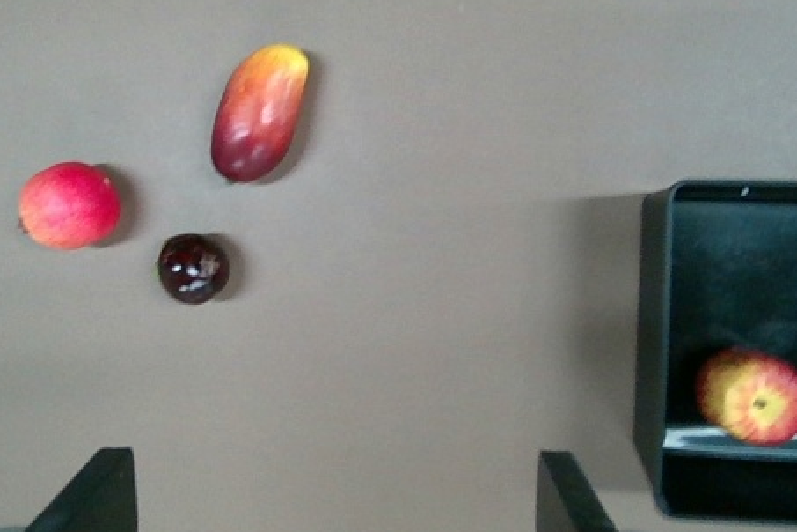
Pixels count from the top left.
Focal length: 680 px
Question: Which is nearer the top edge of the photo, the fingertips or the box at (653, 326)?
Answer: The box at (653, 326).

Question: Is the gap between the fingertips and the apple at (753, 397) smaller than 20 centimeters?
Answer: No.

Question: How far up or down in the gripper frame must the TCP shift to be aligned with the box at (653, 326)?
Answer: Down by 4.2 centimeters.

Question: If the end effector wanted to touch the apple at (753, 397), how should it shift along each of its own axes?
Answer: Right by 28.7 centimeters, down by 9.2 centimeters and forward by 33.0 centimeters.

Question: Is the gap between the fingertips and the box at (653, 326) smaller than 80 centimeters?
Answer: Yes.

